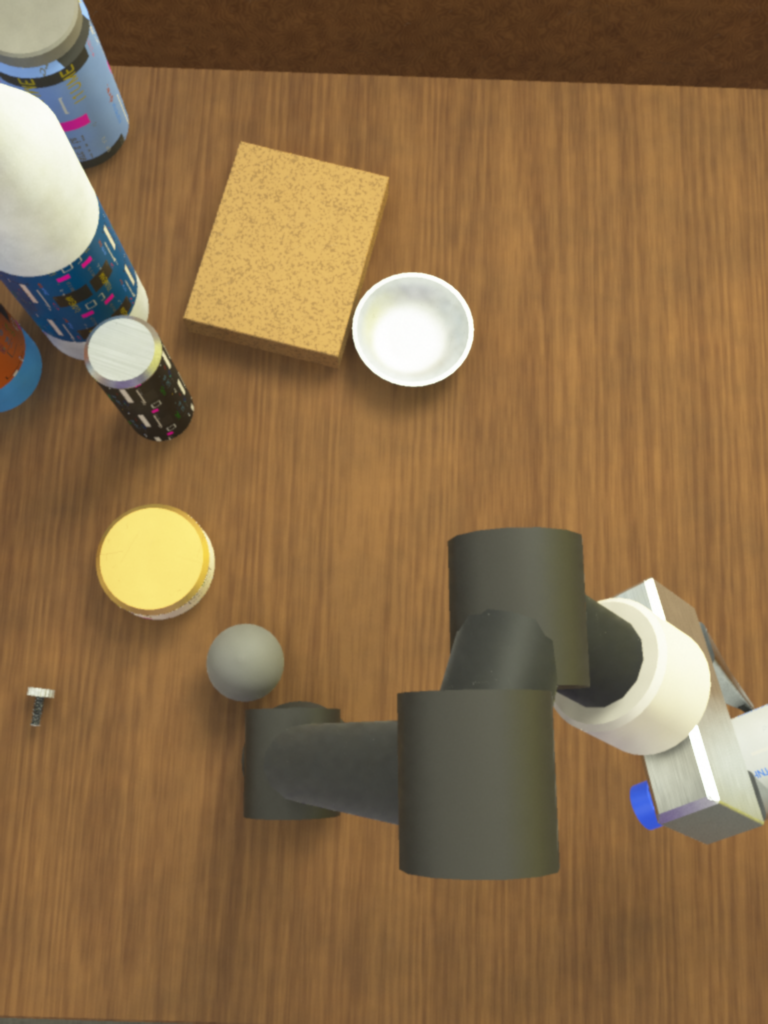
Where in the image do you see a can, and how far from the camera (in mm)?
(155,561), 747 mm

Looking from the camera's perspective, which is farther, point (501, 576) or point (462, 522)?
point (462, 522)

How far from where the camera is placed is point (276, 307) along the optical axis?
31.49 inches

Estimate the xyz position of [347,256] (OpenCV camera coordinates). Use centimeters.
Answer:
(-3.0, -20.7, 81.0)

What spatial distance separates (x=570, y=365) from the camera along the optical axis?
2.696 ft

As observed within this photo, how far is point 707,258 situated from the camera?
2.768ft

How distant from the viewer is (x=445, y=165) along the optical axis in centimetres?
85.9

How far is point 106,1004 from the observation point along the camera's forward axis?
71.3 centimetres

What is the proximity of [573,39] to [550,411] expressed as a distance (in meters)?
0.654

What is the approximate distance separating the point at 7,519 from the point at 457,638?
48.0 centimetres

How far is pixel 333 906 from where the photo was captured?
729 mm

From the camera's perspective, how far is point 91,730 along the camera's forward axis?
754mm

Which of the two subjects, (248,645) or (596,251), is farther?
(596,251)

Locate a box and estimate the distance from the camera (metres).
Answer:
(287,255), 0.810 metres

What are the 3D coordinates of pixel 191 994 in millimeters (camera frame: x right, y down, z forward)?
(-138, 345, 715)

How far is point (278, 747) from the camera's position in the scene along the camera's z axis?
0.612 metres

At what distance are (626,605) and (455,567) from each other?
0.107 meters

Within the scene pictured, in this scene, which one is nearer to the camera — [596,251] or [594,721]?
[594,721]

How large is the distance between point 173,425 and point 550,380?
0.305 meters
